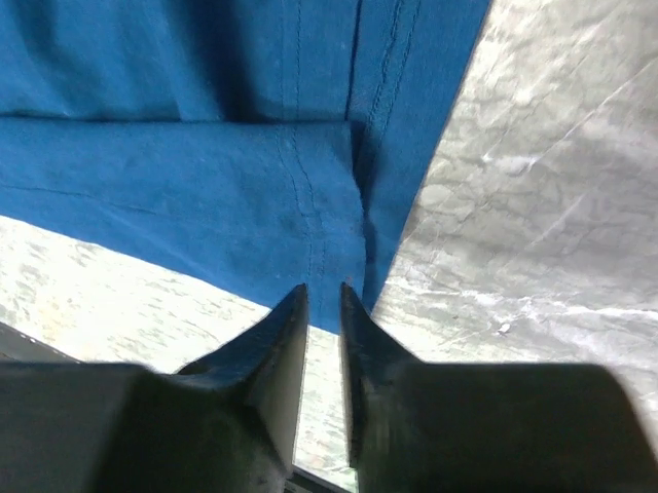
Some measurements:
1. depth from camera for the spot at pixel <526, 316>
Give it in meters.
0.175 meters
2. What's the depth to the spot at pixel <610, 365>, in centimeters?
17.7 centimeters
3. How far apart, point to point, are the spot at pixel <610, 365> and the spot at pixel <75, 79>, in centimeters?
25.9 centimeters
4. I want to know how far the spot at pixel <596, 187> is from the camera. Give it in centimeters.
13.1 centimeters
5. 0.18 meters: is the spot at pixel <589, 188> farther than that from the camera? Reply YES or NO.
NO
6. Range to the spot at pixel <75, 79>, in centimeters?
16.4 centimeters
